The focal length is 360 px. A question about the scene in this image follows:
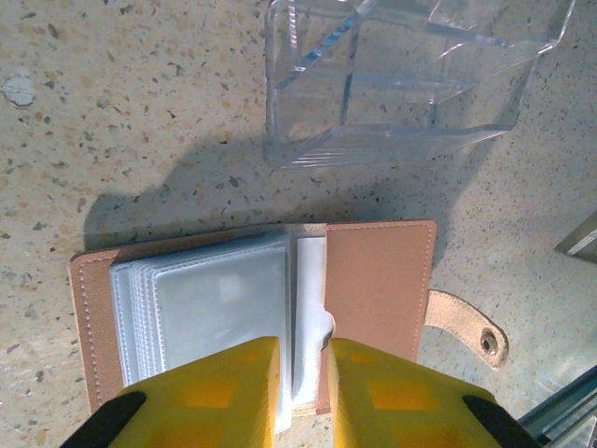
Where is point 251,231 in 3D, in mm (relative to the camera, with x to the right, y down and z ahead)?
(-20, 4, 155)

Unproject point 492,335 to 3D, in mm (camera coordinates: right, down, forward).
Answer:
(94, 54, 174)

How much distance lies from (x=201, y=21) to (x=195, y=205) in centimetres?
6.6

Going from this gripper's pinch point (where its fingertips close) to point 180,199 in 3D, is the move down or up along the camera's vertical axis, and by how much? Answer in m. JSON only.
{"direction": "up", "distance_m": 0.043}

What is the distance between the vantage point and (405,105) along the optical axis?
0.613 ft

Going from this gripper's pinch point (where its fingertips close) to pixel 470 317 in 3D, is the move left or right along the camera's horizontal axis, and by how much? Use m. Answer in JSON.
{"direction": "right", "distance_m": 0.086}

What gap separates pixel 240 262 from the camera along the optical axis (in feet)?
0.460

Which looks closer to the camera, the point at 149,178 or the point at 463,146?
the point at 149,178

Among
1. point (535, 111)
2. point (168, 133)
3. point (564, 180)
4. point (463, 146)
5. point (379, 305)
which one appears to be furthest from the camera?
point (564, 180)

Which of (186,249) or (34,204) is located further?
(186,249)

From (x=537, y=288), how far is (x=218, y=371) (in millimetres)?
356

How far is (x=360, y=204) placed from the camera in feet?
0.614

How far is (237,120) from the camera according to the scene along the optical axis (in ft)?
0.464

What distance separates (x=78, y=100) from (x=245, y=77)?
5.8 cm

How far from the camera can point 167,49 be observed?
12.2 cm

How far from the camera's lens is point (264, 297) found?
15.1cm

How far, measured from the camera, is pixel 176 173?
134 millimetres

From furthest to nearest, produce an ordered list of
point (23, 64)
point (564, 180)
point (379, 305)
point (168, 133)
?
point (564, 180)
point (379, 305)
point (168, 133)
point (23, 64)

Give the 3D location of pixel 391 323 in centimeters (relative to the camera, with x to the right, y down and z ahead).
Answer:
(4.7, 5.1, 18.5)

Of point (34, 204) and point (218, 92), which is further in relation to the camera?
point (218, 92)

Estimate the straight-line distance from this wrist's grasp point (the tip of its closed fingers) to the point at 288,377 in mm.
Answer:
84

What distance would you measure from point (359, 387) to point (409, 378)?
11 millimetres

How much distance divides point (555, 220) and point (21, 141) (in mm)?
378

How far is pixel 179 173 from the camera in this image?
13.4cm

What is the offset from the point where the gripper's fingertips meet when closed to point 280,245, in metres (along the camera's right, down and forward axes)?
(-0.009, -0.025, 0.055)

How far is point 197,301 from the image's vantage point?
0.440ft

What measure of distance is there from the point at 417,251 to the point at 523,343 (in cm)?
25.4
